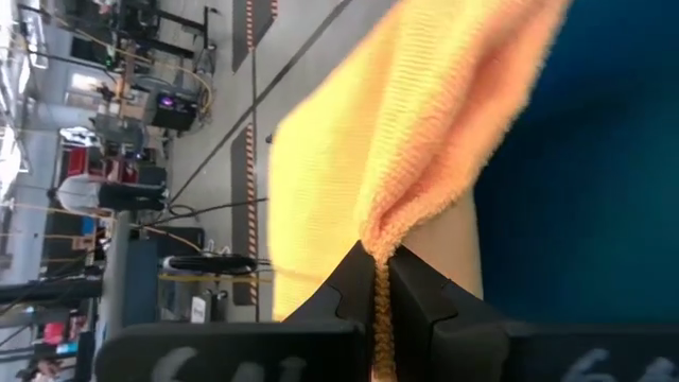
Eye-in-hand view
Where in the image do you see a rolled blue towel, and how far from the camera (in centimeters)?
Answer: I can't find the rolled blue towel in this picture.
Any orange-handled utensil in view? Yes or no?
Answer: No.
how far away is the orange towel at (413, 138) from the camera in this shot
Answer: 9 cm.
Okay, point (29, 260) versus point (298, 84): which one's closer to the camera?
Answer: Point (298, 84).
